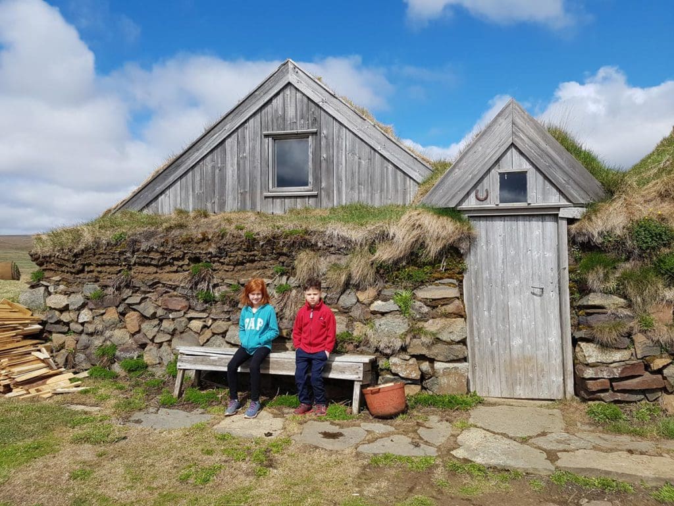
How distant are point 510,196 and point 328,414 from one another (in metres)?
4.13

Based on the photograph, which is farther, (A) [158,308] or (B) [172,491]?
(A) [158,308]

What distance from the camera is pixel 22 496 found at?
3.85 metres

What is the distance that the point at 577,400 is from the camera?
6.21 m

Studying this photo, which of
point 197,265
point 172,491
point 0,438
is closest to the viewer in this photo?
point 172,491

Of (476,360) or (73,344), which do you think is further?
(73,344)

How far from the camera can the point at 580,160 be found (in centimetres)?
743

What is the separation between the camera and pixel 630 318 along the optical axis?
591 cm

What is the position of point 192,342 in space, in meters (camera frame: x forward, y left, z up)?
(7.37, 2.32, -1.43)

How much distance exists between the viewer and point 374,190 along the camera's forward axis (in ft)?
30.9

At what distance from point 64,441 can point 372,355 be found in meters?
3.85

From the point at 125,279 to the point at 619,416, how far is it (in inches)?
296

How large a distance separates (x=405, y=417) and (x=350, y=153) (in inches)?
221

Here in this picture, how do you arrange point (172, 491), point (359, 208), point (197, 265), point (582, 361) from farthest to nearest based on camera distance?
point (359, 208), point (197, 265), point (582, 361), point (172, 491)

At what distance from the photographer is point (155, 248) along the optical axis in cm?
777

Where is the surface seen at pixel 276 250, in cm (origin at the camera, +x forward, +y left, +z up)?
(731, 96, 5)

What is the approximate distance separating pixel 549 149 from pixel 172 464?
6.46m

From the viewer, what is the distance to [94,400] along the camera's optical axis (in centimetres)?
647

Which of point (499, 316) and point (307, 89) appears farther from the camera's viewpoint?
point (307, 89)

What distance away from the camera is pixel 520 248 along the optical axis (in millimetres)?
6664

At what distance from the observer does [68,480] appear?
163 inches

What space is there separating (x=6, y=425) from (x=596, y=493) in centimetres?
629

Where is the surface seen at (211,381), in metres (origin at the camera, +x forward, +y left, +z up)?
(7.00, 1.91, -1.96)
